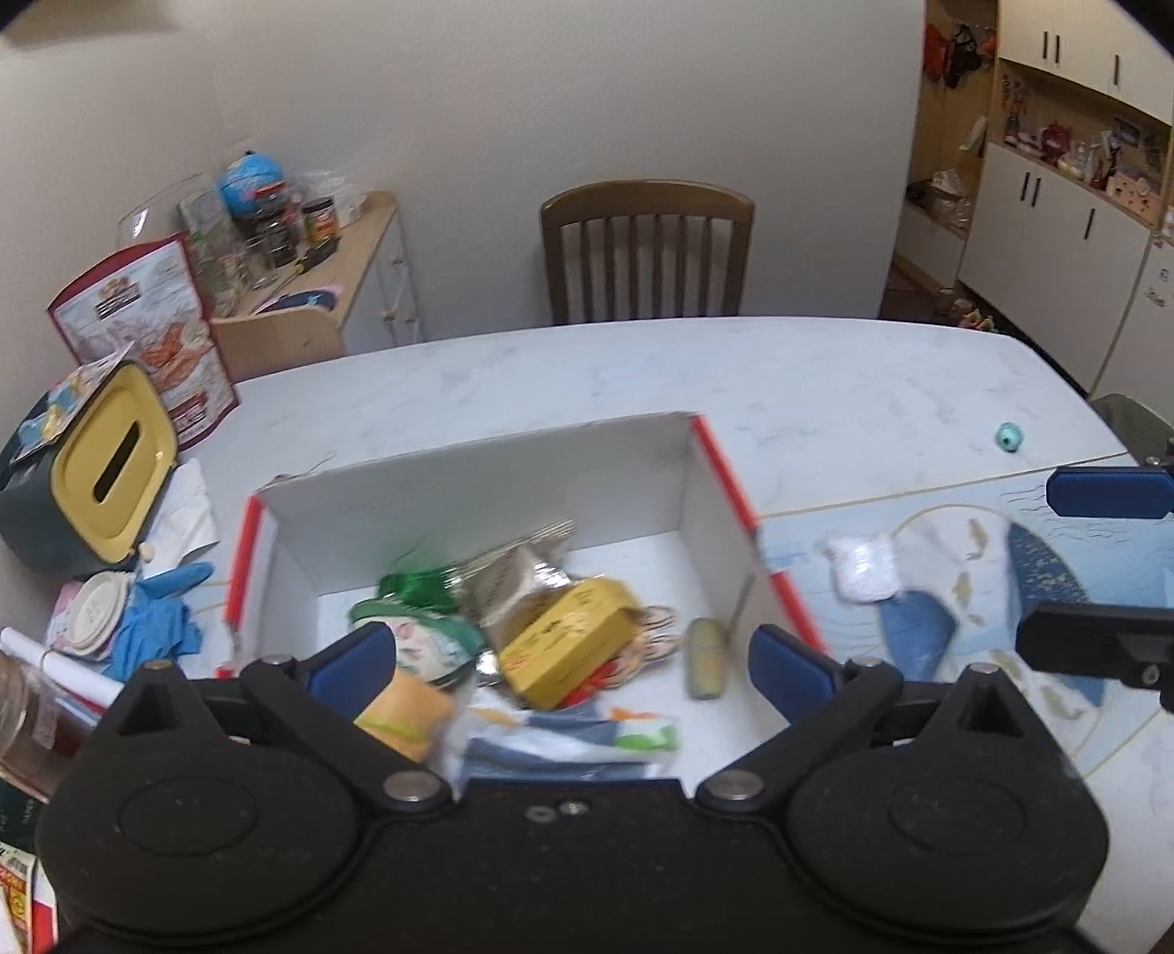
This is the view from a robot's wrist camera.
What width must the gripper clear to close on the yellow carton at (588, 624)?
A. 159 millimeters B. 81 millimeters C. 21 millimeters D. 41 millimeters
D
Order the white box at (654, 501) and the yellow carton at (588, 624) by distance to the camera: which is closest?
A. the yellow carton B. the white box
A
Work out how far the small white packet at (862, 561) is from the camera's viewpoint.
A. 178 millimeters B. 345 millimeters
B
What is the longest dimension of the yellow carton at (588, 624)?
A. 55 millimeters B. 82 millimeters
B
